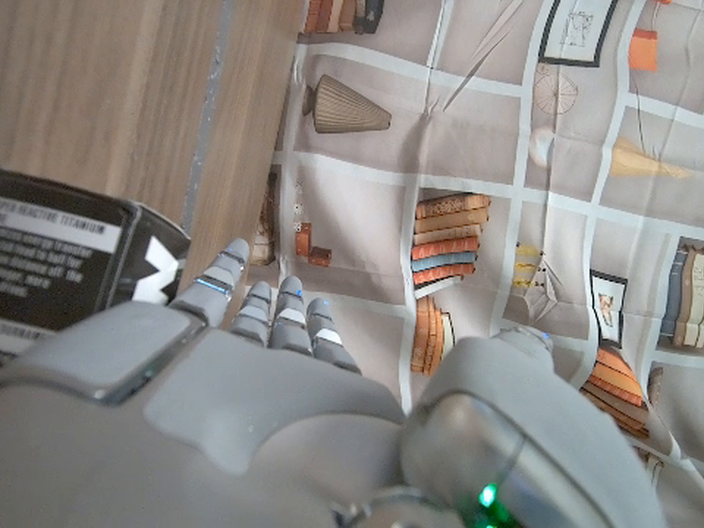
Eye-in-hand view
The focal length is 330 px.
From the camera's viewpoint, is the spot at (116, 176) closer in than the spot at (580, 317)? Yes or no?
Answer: yes
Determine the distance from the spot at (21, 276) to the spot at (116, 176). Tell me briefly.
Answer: Estimated: 7.2 cm.
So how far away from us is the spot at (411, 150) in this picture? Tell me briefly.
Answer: Its depth is about 52.1 cm.
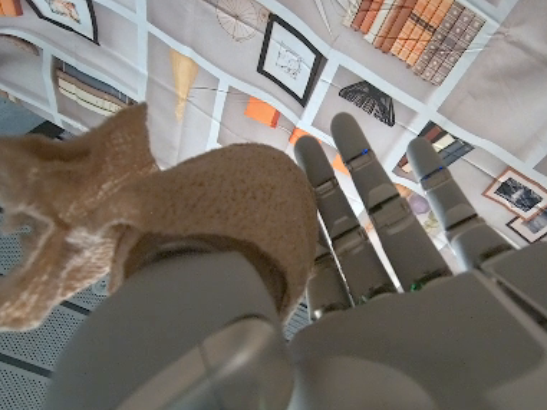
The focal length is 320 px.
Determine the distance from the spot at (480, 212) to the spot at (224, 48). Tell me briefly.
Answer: Estimated: 57.4 cm.
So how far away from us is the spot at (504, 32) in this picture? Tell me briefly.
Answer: Its depth is about 42.2 cm.
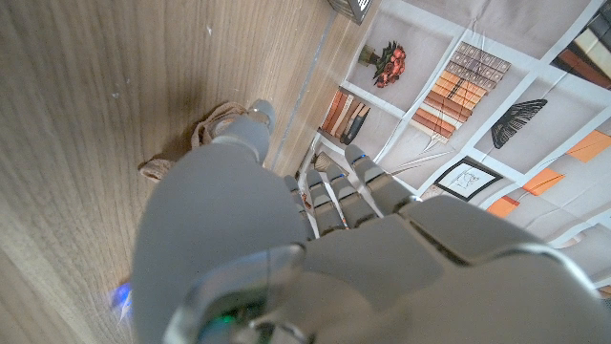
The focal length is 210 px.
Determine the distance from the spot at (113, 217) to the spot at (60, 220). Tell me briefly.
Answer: Estimated: 3.6 cm.
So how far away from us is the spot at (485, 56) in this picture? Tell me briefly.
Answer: Its depth is about 44.7 cm.
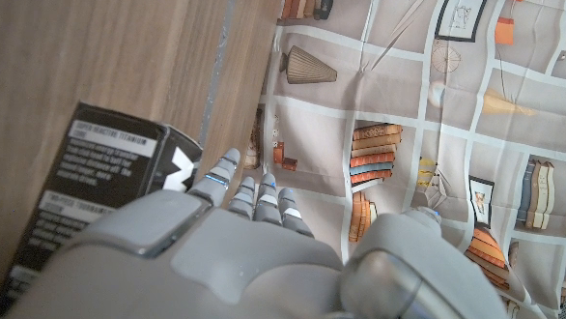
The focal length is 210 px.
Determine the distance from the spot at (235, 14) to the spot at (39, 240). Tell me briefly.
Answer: Estimated: 25.1 cm.
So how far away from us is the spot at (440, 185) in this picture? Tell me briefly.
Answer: Its depth is about 47.2 cm.
